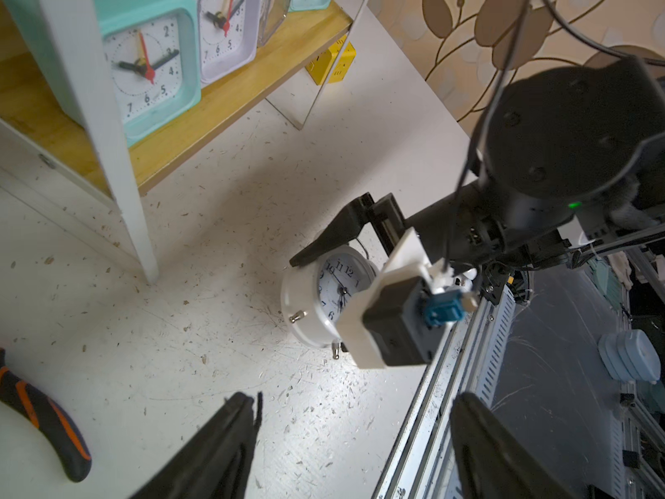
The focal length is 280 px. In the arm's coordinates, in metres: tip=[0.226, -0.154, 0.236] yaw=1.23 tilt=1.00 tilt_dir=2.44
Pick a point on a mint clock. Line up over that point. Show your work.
Mint clock: pixel (146, 30)
Spot straight below the gripper: (243, 395)
Offset right in the image ~ -0.098 m
Offset up in the image ~ 0.140 m
Image right, in the arm's axes = (cos(yaw), sin(yaw)) = (cos(1.23), sin(1.23)) = (0.334, 0.942)
Image up, in the arm's axes = (-sin(yaw), cos(yaw)) = (-0.942, 0.334)
Move = offset right * image right + offset up * image up = -0.098 * (0.334, 0.942) + 0.140 * (-0.942, 0.334) = (-0.165, -0.046) m
New position = tip + move = (0.226, -0.154) + (-0.165, -0.046) = (0.061, -0.200) m
Length of the move = sqrt((-0.165)**2 + (-0.046)**2) = 0.171 m
Lined up before moving (within 0.02 m)? 0.171 >= 0.02, so no
